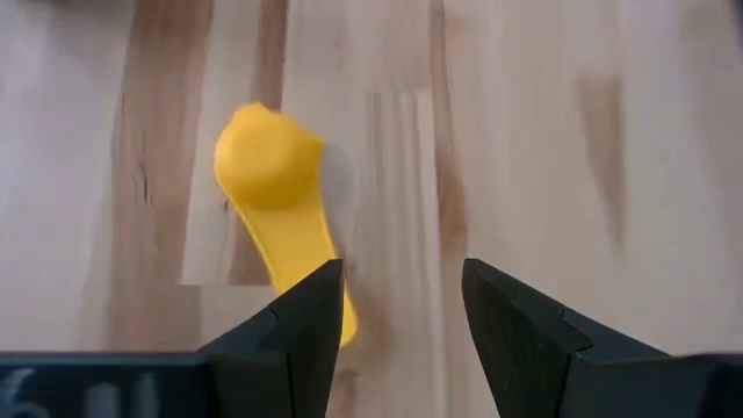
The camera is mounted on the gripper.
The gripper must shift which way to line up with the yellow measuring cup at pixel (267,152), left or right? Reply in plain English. The side of the gripper that the yellow measuring cup at pixel (267,152) is on is the left.
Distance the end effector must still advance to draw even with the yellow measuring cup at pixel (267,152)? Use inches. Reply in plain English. Only counting the approach direction, the yellow measuring cup at pixel (267,152) is forward of the fingertip plane by 3.4in.
